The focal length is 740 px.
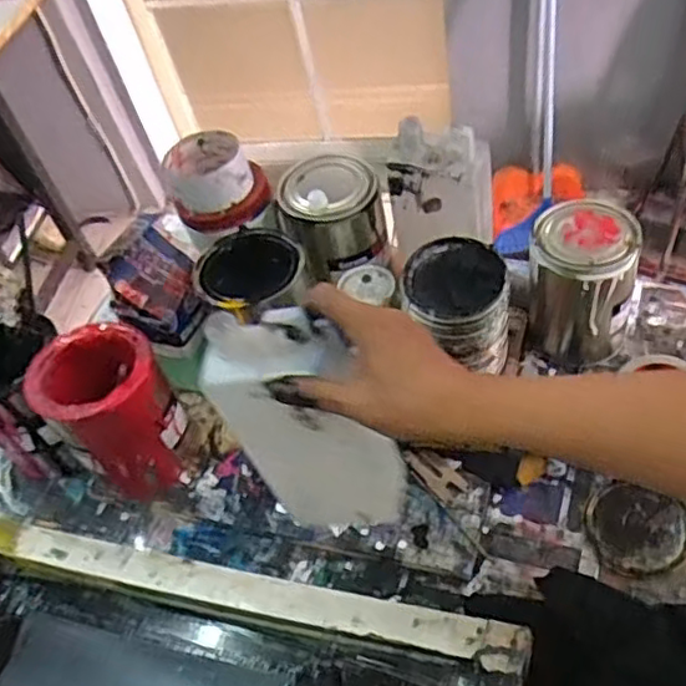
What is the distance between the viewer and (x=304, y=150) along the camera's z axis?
2.319m

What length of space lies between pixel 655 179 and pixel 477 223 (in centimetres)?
162.8

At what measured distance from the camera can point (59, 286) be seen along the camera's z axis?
233.7cm

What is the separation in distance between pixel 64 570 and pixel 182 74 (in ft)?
6.672

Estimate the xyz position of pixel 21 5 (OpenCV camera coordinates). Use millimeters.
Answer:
(-699, -746, 1812)

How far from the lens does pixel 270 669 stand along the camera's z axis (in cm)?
62.2

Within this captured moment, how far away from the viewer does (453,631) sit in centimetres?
55.6

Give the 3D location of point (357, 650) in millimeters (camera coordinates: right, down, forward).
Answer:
(14, 255, 606)

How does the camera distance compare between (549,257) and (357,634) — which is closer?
(357,634)

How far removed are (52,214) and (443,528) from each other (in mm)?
1965

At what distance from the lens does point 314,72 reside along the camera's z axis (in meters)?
2.360

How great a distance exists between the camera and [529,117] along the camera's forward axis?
6.680 ft

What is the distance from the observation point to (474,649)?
0.544 m

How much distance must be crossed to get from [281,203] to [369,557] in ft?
1.233

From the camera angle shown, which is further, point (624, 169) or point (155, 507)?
point (624, 169)

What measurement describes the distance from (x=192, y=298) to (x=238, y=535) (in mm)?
242

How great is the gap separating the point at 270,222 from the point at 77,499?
355mm

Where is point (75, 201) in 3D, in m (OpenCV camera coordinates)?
(-0.771, -0.412, 2.344)

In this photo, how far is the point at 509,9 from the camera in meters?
1.843

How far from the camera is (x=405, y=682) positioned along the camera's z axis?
58.0cm

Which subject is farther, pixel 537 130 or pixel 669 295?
pixel 537 130

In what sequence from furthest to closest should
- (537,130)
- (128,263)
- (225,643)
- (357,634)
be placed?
(537,130), (128,263), (225,643), (357,634)

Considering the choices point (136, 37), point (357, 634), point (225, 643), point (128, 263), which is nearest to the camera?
point (357, 634)
